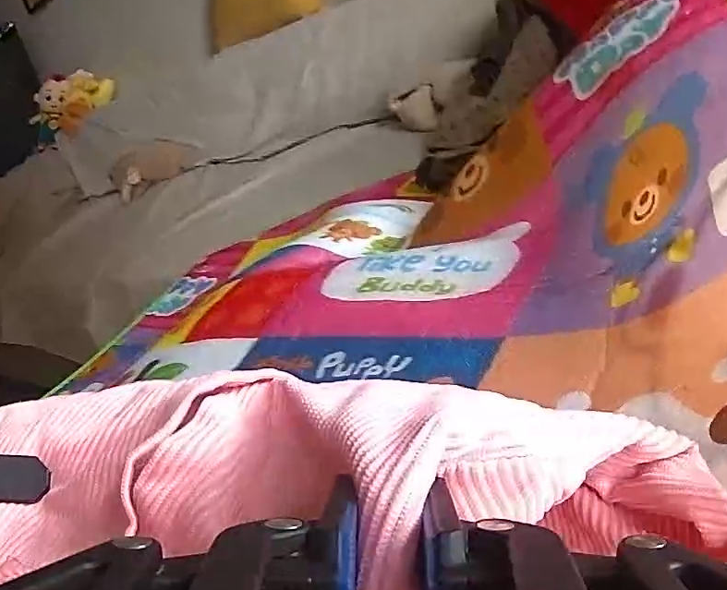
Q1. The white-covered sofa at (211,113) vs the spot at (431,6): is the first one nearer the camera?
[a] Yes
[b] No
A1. [b]

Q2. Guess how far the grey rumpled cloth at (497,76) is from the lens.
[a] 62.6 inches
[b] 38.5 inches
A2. [b]

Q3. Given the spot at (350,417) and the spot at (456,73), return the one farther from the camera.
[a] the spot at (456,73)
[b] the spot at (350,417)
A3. [a]

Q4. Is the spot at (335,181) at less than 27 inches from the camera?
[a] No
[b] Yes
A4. [a]

